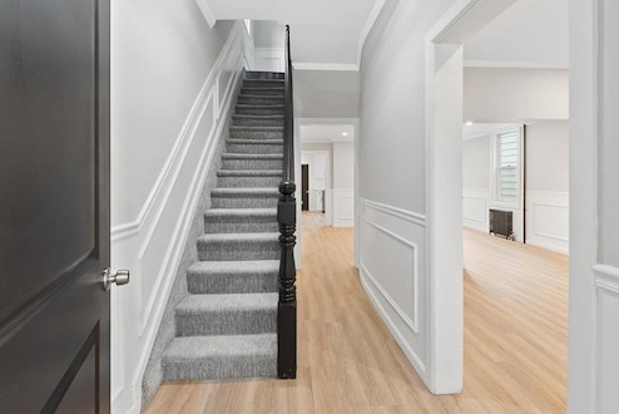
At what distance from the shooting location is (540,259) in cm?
485

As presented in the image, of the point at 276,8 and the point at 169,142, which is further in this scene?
the point at 276,8

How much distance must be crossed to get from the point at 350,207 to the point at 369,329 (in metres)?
5.64

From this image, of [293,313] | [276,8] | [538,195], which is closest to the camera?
[293,313]

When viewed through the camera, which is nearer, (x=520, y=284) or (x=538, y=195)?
(x=520, y=284)

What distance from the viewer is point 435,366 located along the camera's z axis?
1816mm

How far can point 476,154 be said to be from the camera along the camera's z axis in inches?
306

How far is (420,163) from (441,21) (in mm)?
733

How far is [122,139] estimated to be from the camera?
1.48m

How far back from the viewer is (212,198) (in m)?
2.99

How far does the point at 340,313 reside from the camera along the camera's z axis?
290cm

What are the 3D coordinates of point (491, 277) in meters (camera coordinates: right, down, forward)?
(2.11, 0.81, 3.94)

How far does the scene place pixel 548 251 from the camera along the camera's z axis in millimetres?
5452

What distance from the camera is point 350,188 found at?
816 centimetres

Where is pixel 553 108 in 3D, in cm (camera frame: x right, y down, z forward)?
(315, -128, 432)

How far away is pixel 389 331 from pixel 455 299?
0.86 metres

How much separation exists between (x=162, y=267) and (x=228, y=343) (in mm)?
589

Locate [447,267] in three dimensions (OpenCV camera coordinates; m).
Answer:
(0.74, 0.32, 1.81)

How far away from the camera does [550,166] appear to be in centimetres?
566

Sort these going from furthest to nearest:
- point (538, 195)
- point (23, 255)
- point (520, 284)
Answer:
point (538, 195), point (520, 284), point (23, 255)

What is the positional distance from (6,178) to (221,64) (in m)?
3.38

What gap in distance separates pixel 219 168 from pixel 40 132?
282 centimetres

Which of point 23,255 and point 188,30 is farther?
point 188,30
